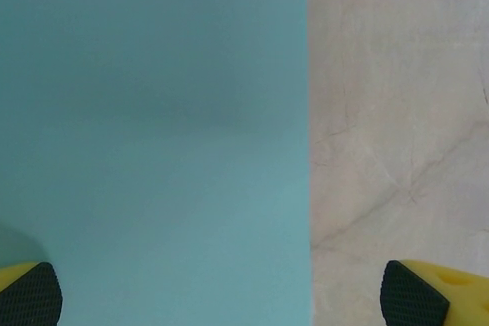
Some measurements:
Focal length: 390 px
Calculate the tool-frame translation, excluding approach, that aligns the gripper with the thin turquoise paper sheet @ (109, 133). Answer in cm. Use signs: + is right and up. [-2.6, 3.1]
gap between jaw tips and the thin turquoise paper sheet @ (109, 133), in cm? 4.3
